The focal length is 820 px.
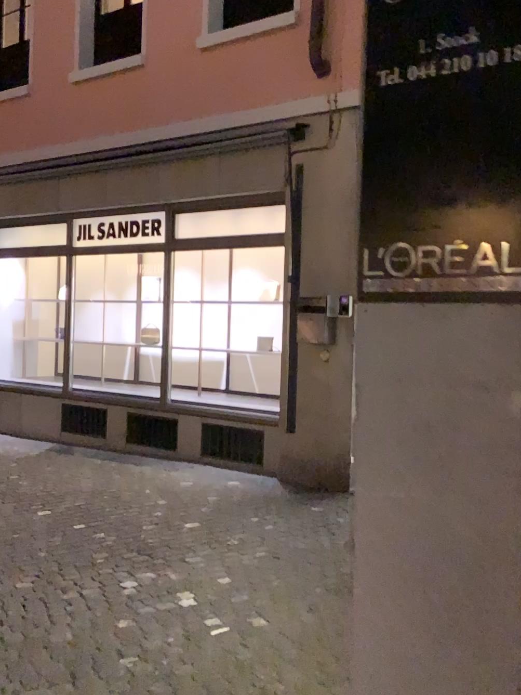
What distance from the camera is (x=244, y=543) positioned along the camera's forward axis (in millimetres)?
5027

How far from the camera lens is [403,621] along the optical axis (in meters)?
1.47

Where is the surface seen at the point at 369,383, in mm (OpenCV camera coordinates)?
(200, 67, 1508)

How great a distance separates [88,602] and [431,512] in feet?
9.74

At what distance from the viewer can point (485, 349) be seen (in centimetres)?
137

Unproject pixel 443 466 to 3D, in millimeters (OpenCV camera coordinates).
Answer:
(318, 206, 1425)

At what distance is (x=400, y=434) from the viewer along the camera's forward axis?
1.47 m

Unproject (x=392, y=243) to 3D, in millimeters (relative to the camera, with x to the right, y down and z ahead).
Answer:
(237, -186, 1469)

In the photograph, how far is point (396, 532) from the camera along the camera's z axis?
148 cm

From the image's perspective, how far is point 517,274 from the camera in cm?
133

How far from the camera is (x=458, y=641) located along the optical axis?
4.61 feet

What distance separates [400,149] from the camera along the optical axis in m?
1.46

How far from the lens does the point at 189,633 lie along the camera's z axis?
11.9 feet
